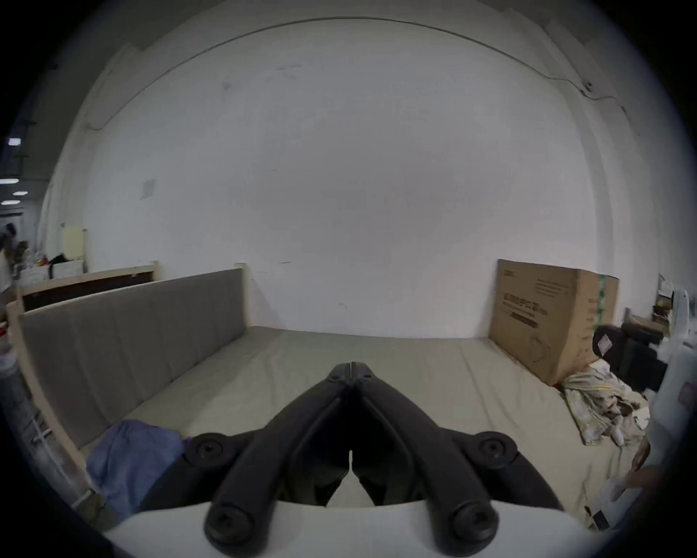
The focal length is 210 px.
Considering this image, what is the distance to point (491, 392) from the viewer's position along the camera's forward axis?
0.568 m

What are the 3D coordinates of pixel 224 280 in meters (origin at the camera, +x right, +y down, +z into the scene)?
(-0.612, 0.004, 0.899)

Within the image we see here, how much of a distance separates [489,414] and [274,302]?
3.801 ft

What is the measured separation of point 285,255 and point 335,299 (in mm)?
378

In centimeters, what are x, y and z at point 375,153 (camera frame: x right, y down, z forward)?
(15.0, -70.0, 100.1)

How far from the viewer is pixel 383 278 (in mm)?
1097

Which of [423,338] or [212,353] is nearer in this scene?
[212,353]

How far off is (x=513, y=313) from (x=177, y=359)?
1.563m

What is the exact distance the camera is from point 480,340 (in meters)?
1.049

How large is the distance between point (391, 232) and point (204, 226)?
1.185 m

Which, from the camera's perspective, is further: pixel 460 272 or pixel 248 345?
pixel 460 272

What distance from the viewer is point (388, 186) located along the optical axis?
1.024 m

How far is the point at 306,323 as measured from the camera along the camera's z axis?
1.163 m

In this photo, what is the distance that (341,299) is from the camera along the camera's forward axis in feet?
3.702

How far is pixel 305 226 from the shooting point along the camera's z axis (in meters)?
1.087

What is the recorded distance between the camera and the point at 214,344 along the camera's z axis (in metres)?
0.792

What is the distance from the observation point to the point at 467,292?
1.074 meters

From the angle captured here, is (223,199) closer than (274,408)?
No

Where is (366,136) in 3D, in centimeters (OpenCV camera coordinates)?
(10.2, -81.7, 98.7)

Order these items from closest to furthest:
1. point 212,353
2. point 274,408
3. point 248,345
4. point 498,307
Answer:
point 274,408, point 212,353, point 248,345, point 498,307

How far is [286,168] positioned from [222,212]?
0.494 metres

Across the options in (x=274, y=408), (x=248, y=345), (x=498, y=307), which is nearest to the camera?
(x=274, y=408)

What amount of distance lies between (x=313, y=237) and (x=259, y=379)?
75.0cm
